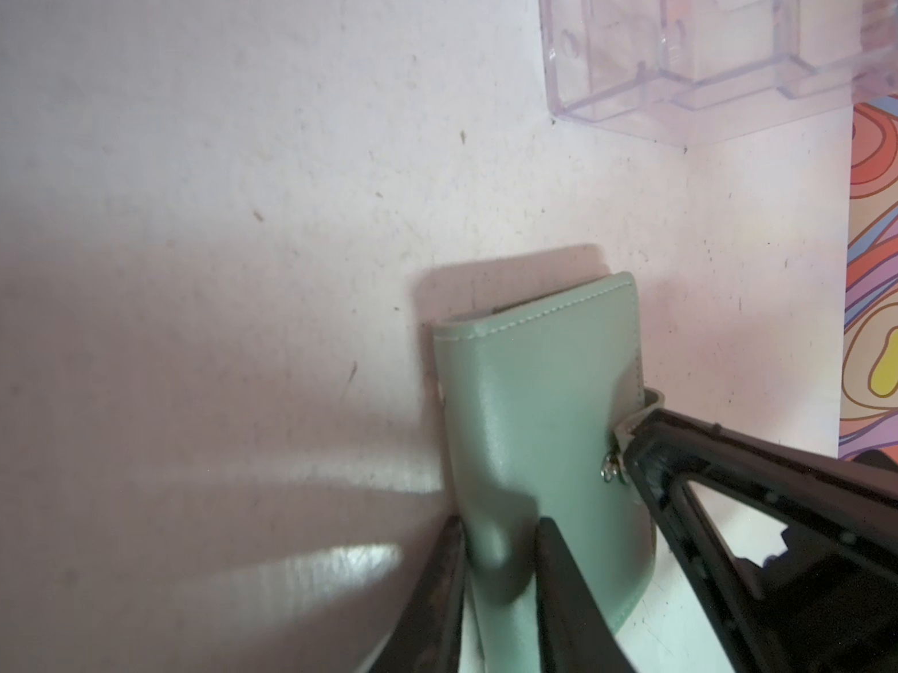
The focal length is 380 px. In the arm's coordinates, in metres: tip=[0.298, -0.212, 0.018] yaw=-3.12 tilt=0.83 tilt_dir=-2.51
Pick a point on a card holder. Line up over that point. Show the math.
Card holder: pixel (540, 396)
Spot straight below the gripper: (495, 546)
Error right in the picture ≈ 0.011 m
Error up in the picture ≈ 0.034 m
Picture right, in the arm's axes = (cos(yaw), sin(yaw)) = (cos(-3.12), sin(-3.12)) = (-1.000, -0.022)
Picture up, in the arm's axes = (-sin(yaw), cos(yaw)) = (0.022, -1.000)
Move = error right × picture right + error up × picture up = 0.011 × (-1.000, -0.022) + 0.034 × (0.022, -1.000) = (-0.010, -0.034) m
Goal = tip + move = (0.298, -0.212) + (-0.010, -0.034) = (0.288, -0.246) m
Distance to move = √((-0.010)² + (-0.034)²) = 0.035 m
Lined up already (within 0.02 m)? 0.035 ≥ 0.02, so no
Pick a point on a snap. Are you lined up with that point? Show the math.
Snap: pixel (612, 467)
Spot straight below the gripper: (495, 546)
Error right in the picture ≈ 0.042 m
Error up in the picture ≈ 0.009 m
Picture right, in the arm's axes = (cos(yaw), sin(yaw)) = (cos(-3.12), sin(-3.12)) = (-1.000, -0.022)
Picture up, in the arm's axes = (-sin(yaw), cos(yaw)) = (0.022, -1.000)
Move = error right × picture right + error up × picture up = 0.042 × (-1.000, -0.022) + 0.009 × (0.022, -1.000) = (-0.042, -0.010) m
Goal = tip + move = (0.298, -0.212) + (-0.042, -0.010) = (0.256, -0.222) m
Distance to move = √((-0.042)² + (-0.010)²) = 0.043 m
Lined up (within 0.02 m)? 0.043 ≥ 0.02, so no
